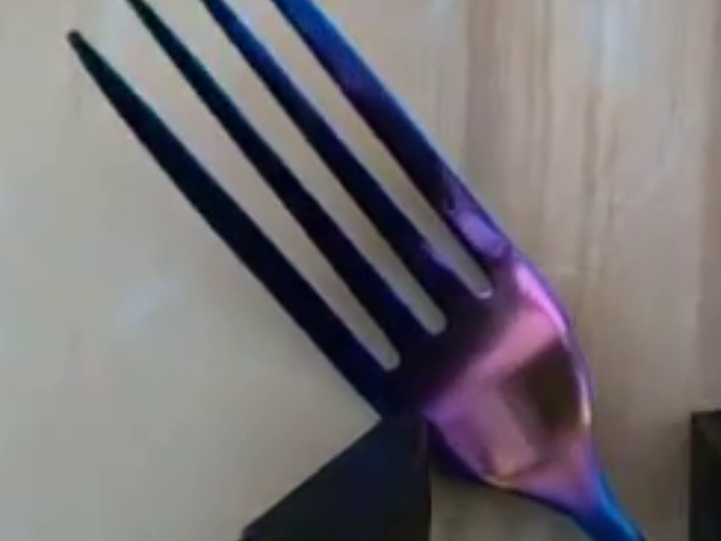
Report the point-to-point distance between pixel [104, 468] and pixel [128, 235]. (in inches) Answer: about 1 inch
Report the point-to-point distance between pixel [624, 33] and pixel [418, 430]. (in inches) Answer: about 2 inches
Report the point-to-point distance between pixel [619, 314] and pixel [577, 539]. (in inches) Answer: about 1 inch
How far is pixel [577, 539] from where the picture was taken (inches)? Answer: about 4 inches
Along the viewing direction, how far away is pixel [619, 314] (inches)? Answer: about 4 inches
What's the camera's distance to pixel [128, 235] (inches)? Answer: about 5 inches
